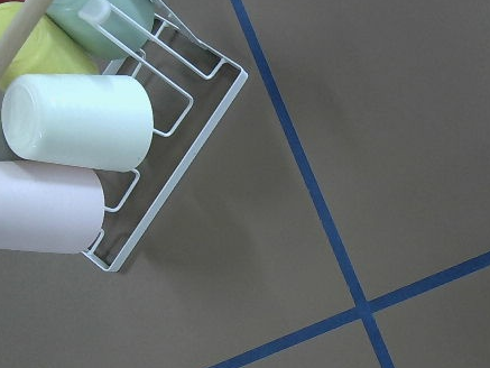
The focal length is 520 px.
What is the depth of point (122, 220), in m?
0.496
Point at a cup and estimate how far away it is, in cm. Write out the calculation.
Pixel: (8, 204)
Edge pixels: (22, 250), (29, 162)
Size in the image = √((29 - 22)² + (250 - 162)²) = 88 px
Physical size ≈ 6.4 cm
Depth = focal length · physical size / size in the image = 520 · 6.4 / 88 = 37.8 cm
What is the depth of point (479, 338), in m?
0.397
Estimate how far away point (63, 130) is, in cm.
35.5
